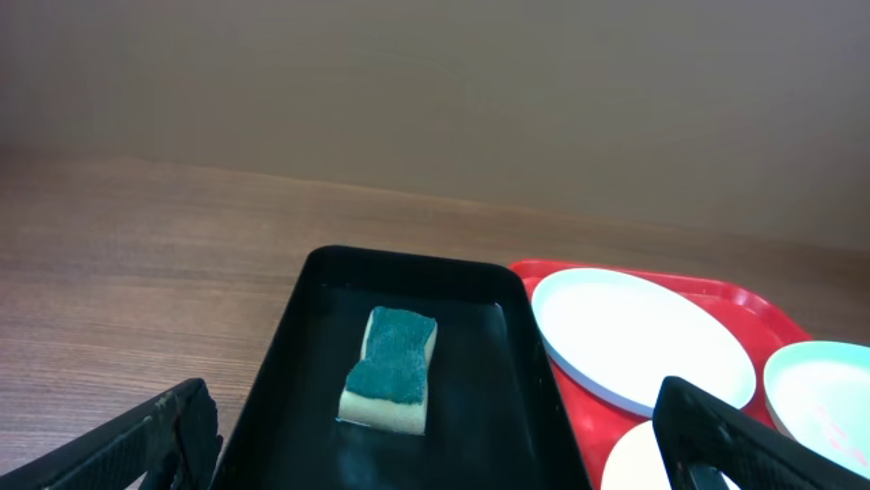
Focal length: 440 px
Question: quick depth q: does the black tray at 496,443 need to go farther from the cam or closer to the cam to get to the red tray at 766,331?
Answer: Farther.

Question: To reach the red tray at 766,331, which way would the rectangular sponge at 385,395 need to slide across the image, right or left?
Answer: Right.

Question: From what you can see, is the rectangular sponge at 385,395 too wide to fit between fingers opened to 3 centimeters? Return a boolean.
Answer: True

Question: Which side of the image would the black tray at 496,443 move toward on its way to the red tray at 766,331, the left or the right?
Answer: Right.

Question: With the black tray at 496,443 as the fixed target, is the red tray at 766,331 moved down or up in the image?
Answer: Down.

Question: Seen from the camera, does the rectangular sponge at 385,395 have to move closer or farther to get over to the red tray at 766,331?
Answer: Farther.

